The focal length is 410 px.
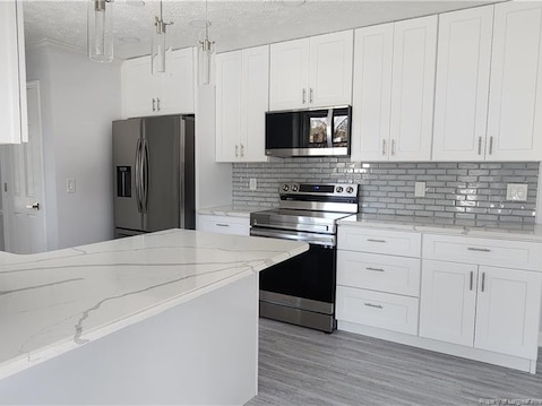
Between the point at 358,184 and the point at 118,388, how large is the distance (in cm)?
263

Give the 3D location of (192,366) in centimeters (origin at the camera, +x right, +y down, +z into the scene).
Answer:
(-33, 70, 170)

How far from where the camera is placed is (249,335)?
2089 millimetres

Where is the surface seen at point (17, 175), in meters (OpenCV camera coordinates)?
(-2.46, -0.26, 3.75)

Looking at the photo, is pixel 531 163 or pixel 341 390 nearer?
pixel 341 390

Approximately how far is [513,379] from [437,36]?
2.30 m

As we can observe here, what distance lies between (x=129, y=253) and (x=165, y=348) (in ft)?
1.44

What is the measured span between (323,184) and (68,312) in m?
2.83

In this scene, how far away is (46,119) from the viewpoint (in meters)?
3.41

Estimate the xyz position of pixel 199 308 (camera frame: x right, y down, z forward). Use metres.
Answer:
(-0.31, 0.45, 1.71)

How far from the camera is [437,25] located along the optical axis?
297 cm

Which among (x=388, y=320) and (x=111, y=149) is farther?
(x=111, y=149)

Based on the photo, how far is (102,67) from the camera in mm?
3825

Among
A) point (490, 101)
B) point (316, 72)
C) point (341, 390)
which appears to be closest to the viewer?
point (341, 390)

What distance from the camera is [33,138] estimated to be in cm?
353

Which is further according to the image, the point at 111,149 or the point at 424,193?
the point at 111,149

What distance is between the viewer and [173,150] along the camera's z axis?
3.52 meters

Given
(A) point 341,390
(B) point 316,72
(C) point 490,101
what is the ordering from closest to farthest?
(A) point 341,390 < (C) point 490,101 < (B) point 316,72

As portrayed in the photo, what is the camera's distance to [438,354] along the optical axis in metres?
2.89

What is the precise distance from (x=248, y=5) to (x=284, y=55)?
2.77 ft

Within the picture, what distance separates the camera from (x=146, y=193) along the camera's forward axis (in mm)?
3640

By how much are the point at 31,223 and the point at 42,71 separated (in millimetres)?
1393

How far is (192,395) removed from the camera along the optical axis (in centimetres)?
171
